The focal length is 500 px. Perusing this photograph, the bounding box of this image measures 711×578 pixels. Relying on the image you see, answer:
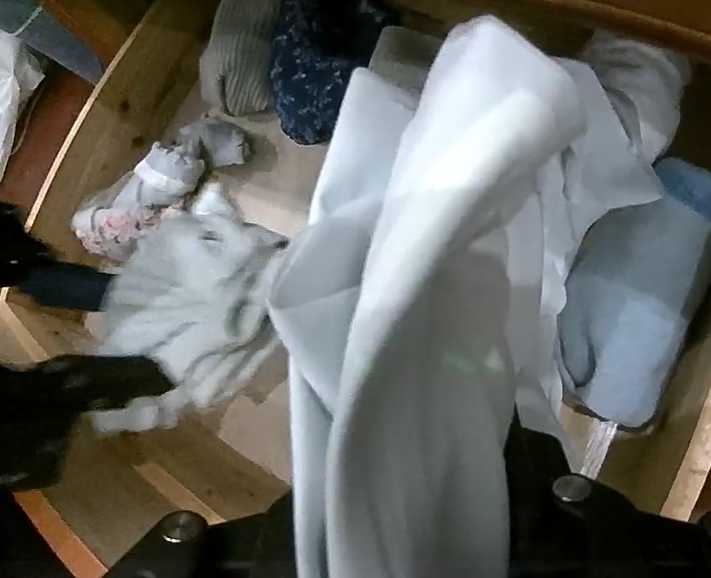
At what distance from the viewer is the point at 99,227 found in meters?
0.28

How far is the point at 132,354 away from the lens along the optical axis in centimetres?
18.7

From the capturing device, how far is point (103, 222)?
282 mm

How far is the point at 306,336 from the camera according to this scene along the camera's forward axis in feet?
0.27

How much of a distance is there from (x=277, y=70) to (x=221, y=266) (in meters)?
0.14

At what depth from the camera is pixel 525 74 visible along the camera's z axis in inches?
2.83

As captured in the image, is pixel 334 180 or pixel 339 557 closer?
pixel 339 557

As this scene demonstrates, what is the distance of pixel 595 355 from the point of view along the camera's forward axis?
161mm

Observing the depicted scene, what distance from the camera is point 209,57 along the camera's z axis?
276 millimetres

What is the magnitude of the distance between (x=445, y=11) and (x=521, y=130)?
0.695 feet

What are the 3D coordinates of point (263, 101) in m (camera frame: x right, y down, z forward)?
(-0.057, -0.109, 0.279)

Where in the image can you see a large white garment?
[425,281]

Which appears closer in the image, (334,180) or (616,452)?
(334,180)

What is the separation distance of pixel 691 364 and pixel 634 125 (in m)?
0.09

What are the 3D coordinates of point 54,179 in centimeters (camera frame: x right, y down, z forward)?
(-19.4, -6.3, 27.0)

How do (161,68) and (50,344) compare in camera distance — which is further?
(161,68)

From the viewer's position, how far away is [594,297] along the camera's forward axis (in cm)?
16.4

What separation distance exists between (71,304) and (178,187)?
0.10 m
